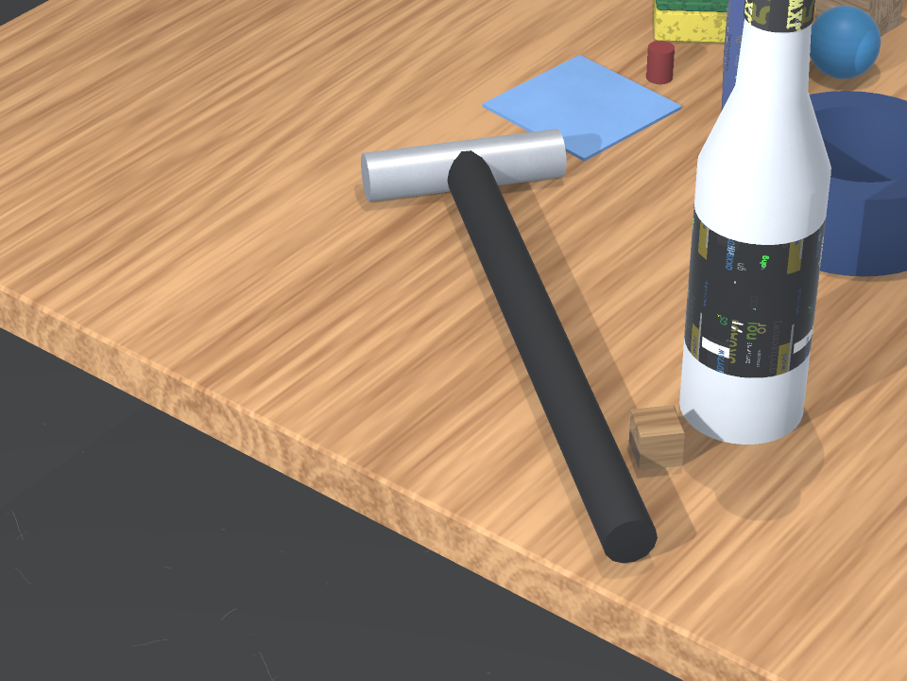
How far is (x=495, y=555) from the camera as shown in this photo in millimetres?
1055

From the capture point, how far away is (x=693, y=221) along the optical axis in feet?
3.475

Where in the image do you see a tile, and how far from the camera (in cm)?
(583, 106), 134.6 cm

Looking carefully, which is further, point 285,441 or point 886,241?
point 886,241

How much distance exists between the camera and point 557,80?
1369mm

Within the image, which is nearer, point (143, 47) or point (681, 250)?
point (681, 250)

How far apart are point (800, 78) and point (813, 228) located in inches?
2.88

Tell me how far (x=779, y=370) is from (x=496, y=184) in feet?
0.764

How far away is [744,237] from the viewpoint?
3.388 feet

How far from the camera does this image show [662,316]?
1.184 meters

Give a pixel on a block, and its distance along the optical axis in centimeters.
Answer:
[657,437], 107.5 centimeters

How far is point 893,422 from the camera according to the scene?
1.115 meters

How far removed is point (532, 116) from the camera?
1336mm

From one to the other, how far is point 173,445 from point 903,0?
1015 mm

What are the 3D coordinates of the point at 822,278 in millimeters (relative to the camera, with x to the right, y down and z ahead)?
(193, -32, 1211)

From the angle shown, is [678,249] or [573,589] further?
[678,249]

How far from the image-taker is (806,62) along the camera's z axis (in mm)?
1002

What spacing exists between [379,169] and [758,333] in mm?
277

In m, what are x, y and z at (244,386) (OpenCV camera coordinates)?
(-0.103, 0.023, 1.137)
